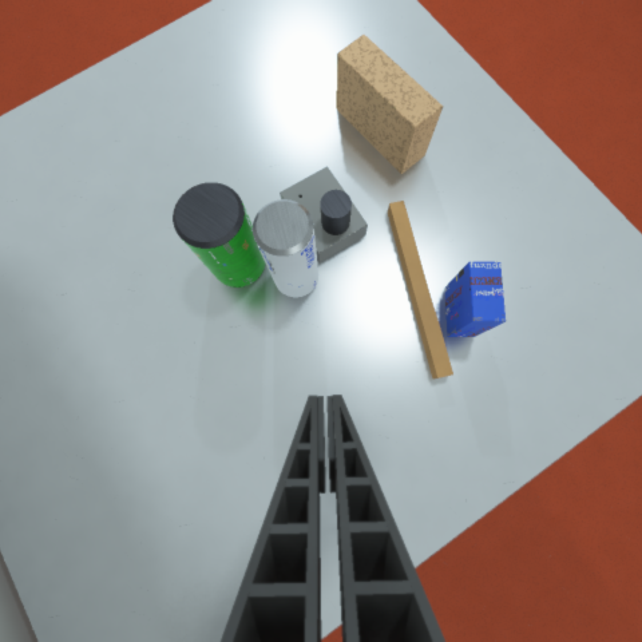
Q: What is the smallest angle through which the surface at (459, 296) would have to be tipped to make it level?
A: Approximately 90°
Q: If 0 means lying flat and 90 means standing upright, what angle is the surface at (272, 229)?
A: Approximately 0°
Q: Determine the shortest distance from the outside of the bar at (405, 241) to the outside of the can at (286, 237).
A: Approximately 99 mm
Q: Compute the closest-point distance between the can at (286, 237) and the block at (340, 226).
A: Approximately 6 mm
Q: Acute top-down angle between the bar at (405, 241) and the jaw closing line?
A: Approximately 80°
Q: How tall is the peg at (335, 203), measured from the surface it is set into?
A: Approximately 40 mm
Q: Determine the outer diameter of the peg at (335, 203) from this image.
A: Approximately 33 mm
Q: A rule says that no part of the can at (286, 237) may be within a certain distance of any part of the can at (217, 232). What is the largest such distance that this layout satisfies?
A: Approximately 13 mm
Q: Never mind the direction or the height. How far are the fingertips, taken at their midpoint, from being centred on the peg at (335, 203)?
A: Approximately 209 mm
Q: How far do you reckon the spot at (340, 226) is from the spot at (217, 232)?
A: Approximately 139 mm
